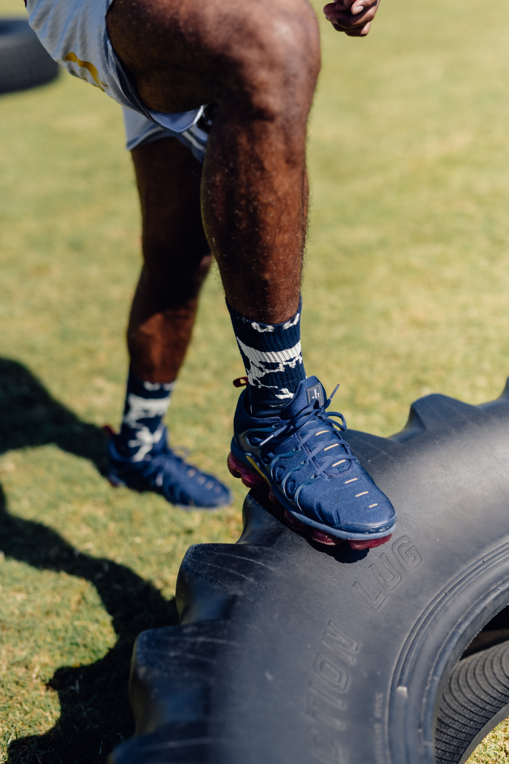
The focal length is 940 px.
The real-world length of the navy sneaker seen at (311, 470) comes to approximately 0.27 metres.
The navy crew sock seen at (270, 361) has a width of 0.07 metres.
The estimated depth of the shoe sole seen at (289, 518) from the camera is 1.27 metres.
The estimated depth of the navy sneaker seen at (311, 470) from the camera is 1.24 metres.
